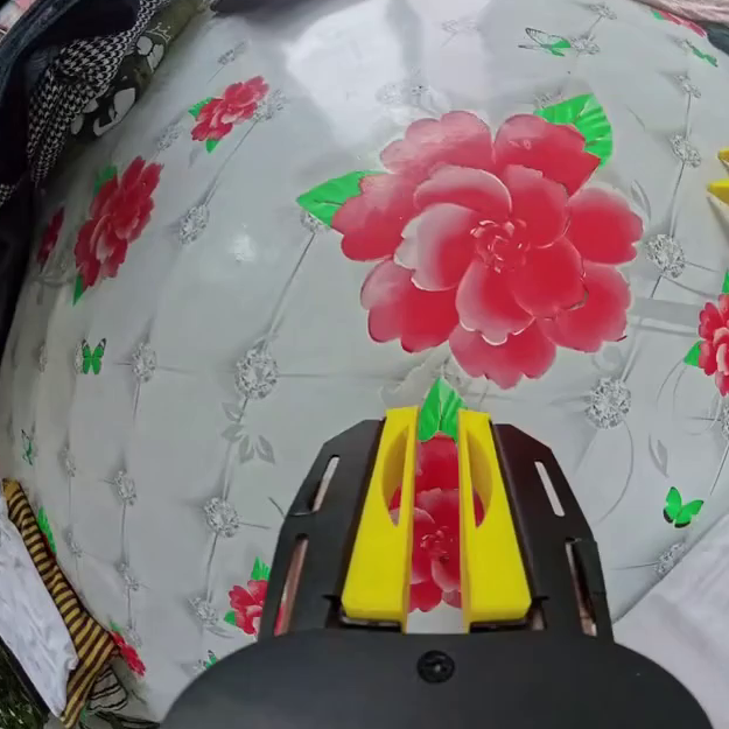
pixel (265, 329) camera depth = 10 inches
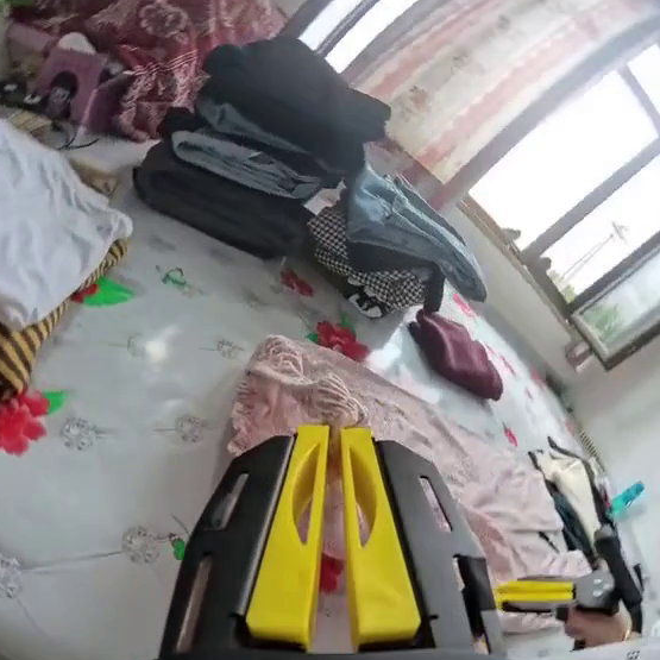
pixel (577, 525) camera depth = 35 inches
